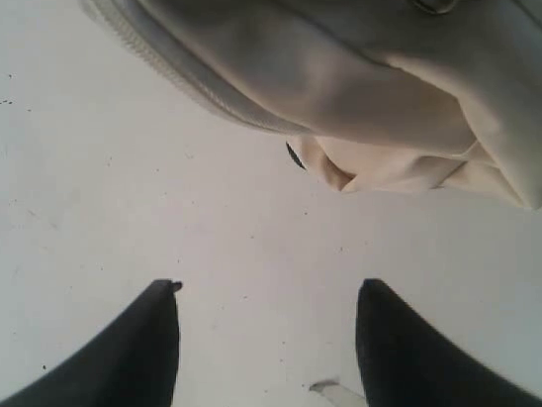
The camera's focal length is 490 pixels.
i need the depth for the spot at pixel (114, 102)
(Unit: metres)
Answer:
0.274 metres or so.
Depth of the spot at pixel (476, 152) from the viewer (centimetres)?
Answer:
Maybe 18.6 centimetres.
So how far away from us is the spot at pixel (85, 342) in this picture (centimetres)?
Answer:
I'd say 27.6 centimetres.
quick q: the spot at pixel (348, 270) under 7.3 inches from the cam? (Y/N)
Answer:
N
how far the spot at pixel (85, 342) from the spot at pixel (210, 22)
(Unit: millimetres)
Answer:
roughly 211 millimetres
